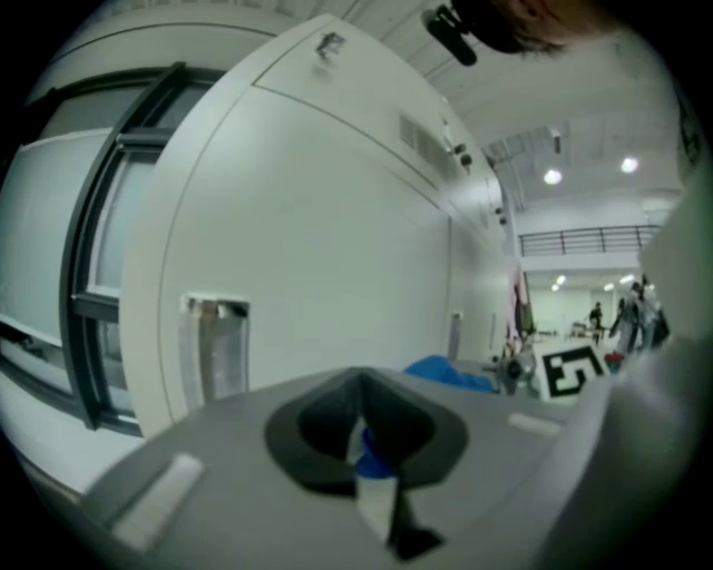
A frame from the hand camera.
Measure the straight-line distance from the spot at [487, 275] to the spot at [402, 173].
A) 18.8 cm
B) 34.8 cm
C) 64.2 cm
B
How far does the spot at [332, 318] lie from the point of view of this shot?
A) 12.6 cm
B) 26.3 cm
A
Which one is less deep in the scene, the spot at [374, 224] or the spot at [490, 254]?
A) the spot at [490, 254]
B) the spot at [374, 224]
B
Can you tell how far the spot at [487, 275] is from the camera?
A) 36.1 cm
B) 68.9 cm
A
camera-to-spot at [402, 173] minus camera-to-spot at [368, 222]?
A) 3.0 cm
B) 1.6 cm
A
